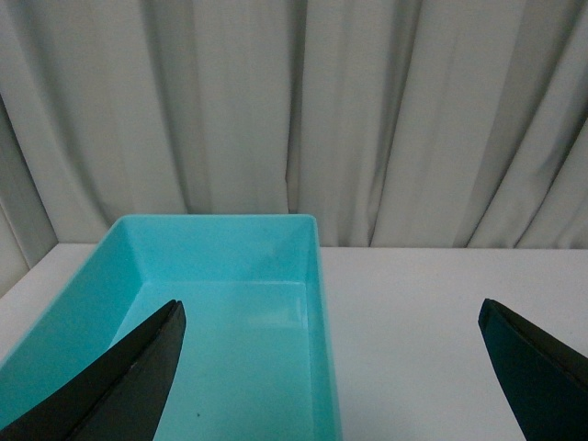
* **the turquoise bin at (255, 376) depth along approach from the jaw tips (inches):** 6.6
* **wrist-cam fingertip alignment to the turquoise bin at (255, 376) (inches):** 1.8 to the left / 9.8 down
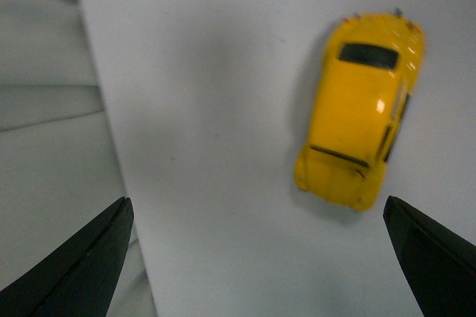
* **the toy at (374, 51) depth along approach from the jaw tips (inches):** 2.4
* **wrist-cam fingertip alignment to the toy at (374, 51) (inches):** 2.3 to the right / 1.3 up
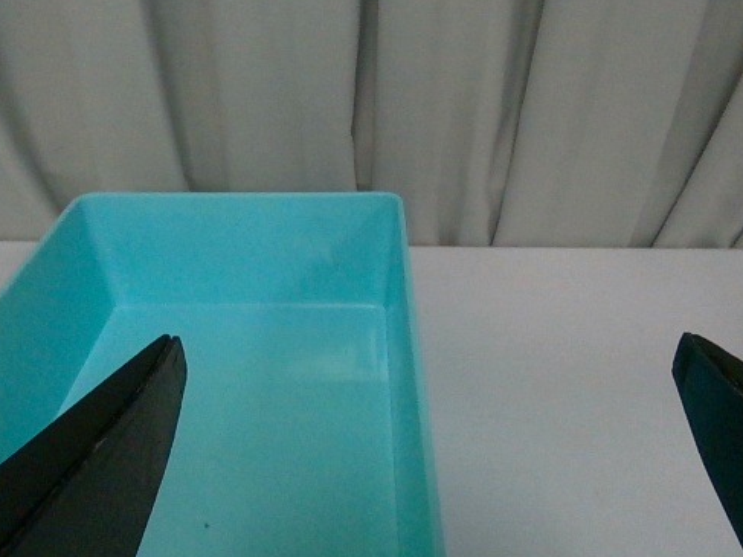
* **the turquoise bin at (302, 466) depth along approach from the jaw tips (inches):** 6.5
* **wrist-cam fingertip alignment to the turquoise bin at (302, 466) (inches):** 1.8 to the left / 9.8 down
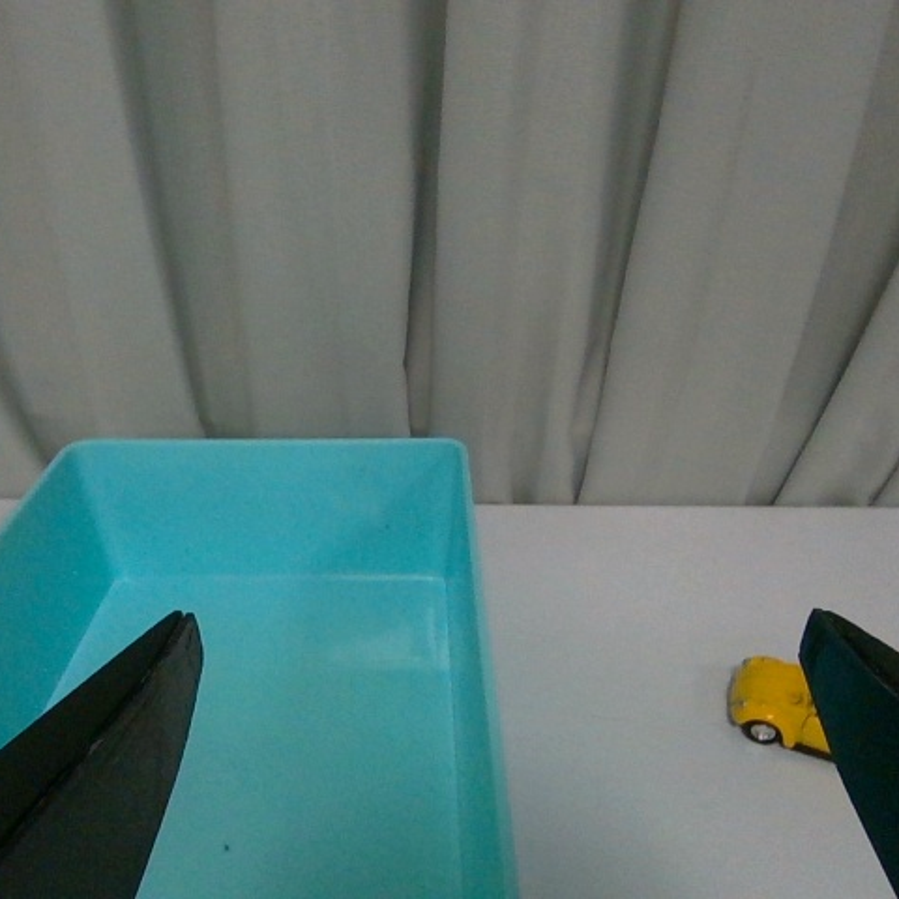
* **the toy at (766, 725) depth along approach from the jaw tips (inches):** 7.2
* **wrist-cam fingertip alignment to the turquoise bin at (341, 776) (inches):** 1.9 to the left / 9.8 down
